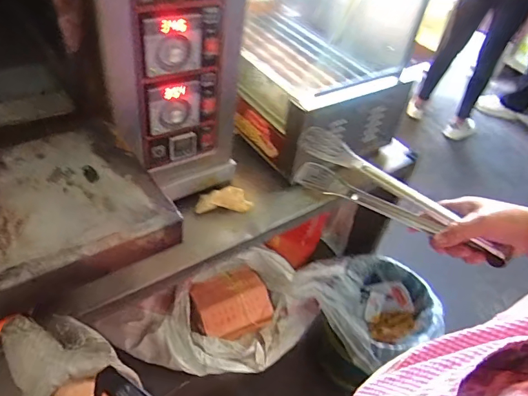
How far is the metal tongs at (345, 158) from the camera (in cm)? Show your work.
Endpoints: (298, 168), (507, 257)
Physical span ≈ 29.6 cm
Apparent span = sqrt((507 - 298)^2 + (257 - 168)^2) = 227 px
Focal length ≈ 430 px
Depth = focal length * physical span / apparent span = 430 * 29.6 / 227 = 56.1 cm
